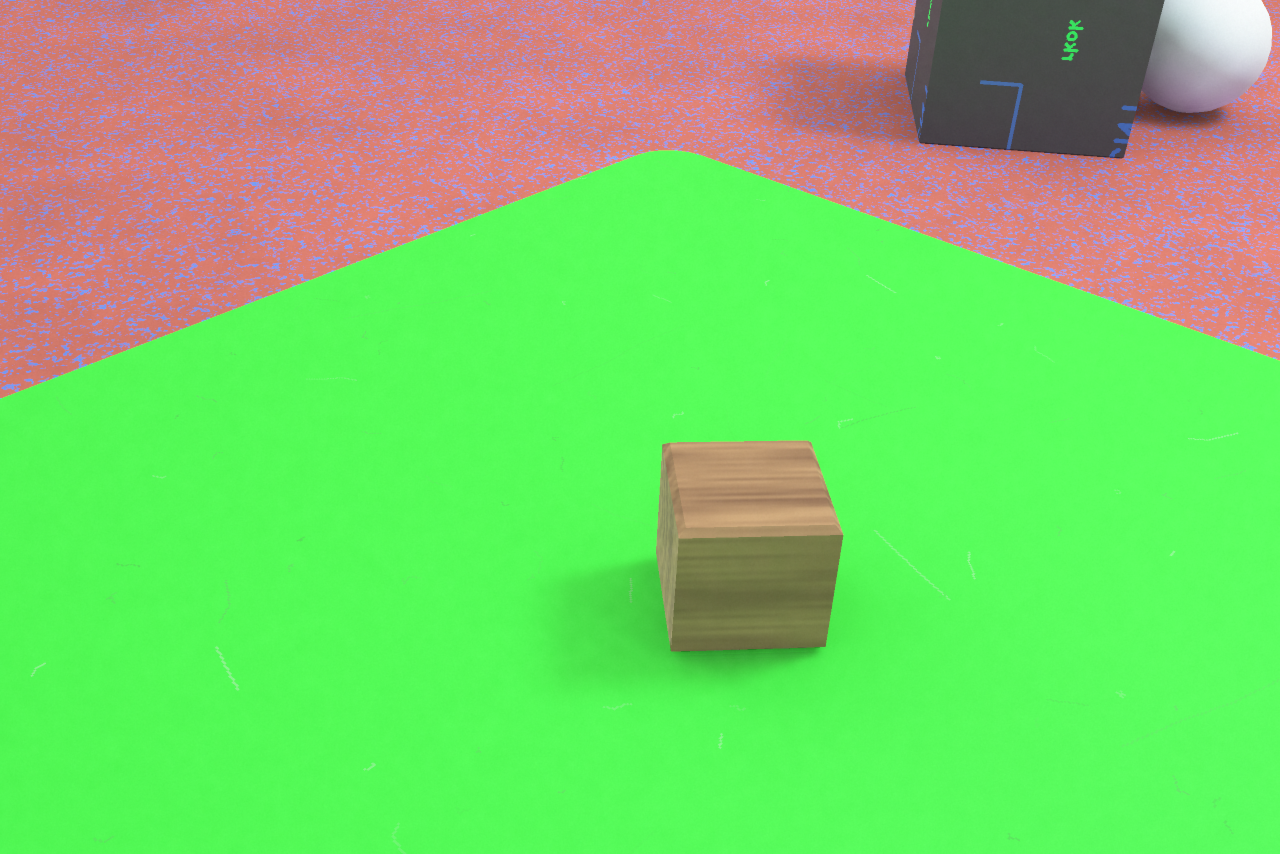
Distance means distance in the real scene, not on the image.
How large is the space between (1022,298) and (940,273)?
1.09 inches

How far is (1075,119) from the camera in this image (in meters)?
0.506

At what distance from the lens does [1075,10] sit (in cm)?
48.3

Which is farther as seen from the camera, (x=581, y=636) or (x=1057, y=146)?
(x=1057, y=146)

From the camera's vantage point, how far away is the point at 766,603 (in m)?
0.257

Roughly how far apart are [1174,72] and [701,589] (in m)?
0.395

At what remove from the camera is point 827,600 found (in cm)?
25.8

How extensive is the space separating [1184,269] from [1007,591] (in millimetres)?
198

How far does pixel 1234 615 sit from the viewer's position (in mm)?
281

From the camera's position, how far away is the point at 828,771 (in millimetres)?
239

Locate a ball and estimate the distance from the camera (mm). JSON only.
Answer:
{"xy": [1207, 53], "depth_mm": 526}

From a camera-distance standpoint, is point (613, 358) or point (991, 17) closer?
point (613, 358)

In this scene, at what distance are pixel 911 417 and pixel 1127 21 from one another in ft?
0.767

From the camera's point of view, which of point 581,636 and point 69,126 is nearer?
point 581,636

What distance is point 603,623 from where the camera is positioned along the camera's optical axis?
0.888ft

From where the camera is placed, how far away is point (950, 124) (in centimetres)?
51.2

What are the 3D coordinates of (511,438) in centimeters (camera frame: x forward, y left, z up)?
(32.7, 3.3, -0.3)

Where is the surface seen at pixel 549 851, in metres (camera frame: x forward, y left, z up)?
(0.222, 0.016, -0.073)
